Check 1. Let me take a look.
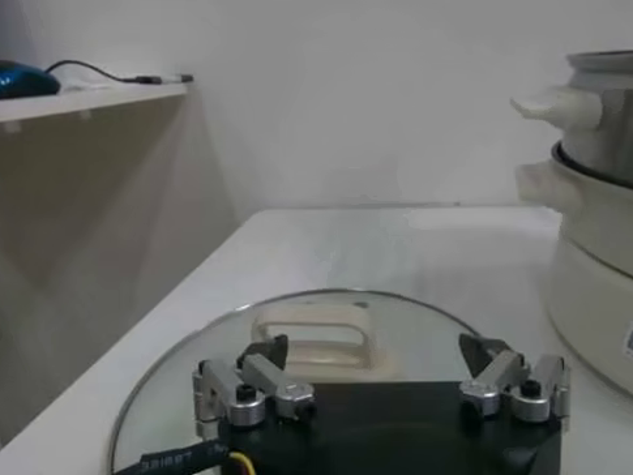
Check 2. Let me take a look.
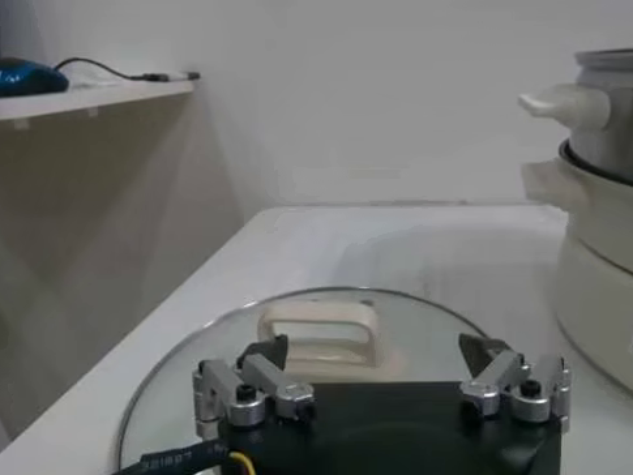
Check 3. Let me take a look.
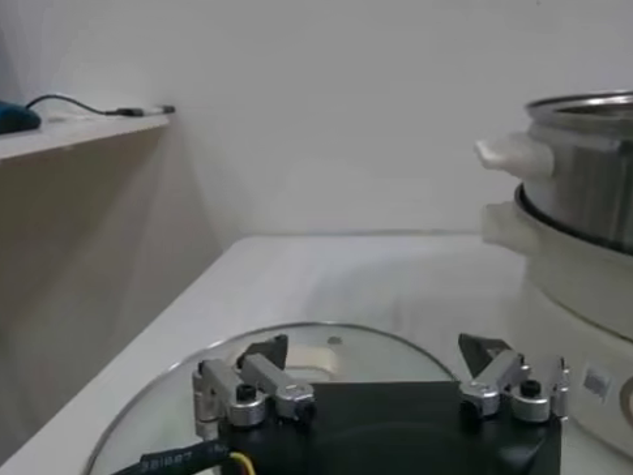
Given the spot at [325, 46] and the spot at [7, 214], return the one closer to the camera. the spot at [325, 46]
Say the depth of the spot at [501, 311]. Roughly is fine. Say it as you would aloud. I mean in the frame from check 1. three hundred ninety millimetres
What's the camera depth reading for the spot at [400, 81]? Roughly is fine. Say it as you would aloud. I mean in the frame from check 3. six hundred eleven millimetres
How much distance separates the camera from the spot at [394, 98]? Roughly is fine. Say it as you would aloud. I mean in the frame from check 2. six hundred twenty-six millimetres
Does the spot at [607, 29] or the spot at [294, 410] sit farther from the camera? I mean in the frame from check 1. the spot at [607, 29]
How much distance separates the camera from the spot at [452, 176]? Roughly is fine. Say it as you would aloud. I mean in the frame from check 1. six hundred fifty millimetres
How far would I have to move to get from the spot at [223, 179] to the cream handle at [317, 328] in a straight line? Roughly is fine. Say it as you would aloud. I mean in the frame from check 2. four hundred eighty-eight millimetres
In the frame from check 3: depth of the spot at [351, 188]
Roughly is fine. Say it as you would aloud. six hundred eighty-five millimetres
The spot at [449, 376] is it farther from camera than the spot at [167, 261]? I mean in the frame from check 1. no
